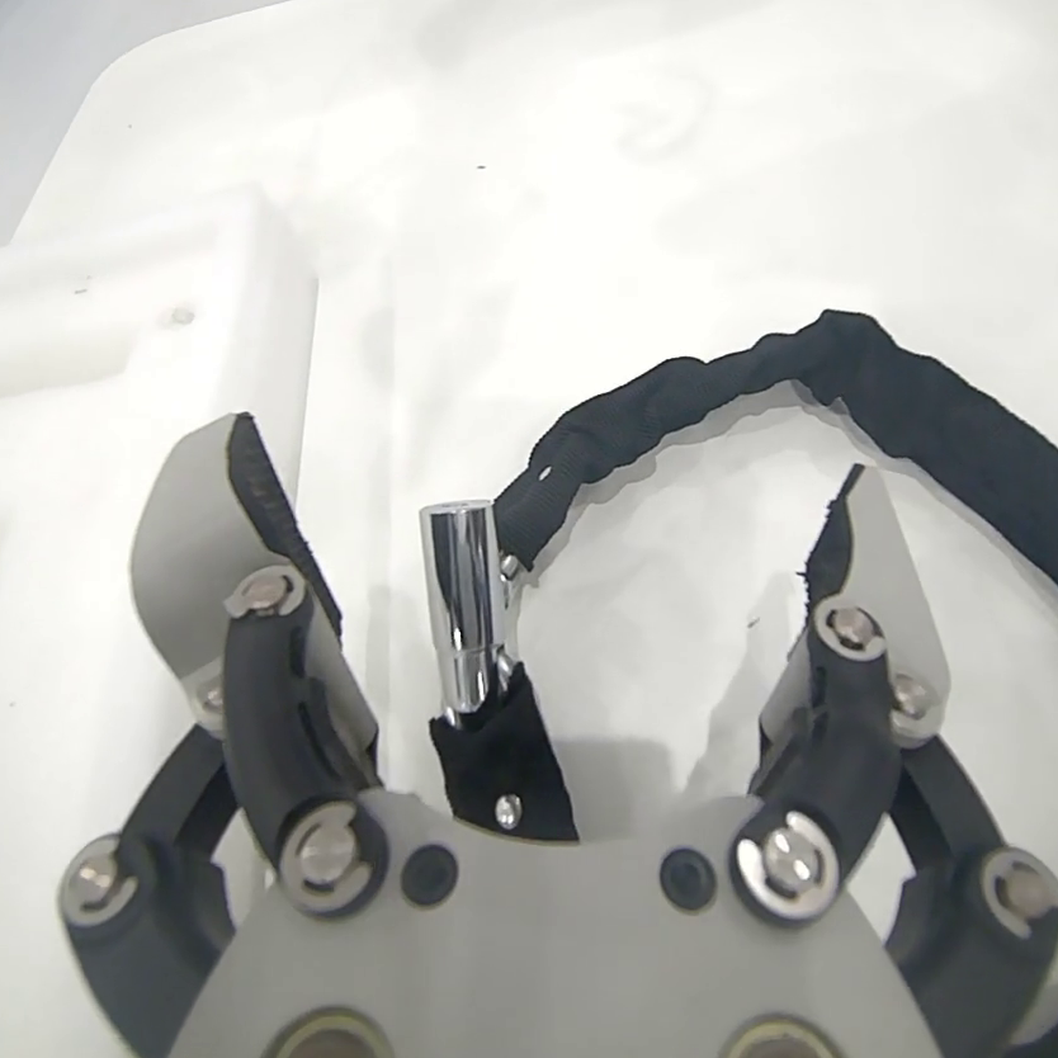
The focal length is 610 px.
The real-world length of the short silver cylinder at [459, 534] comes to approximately 47 mm.
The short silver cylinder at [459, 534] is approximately 17 mm in width.
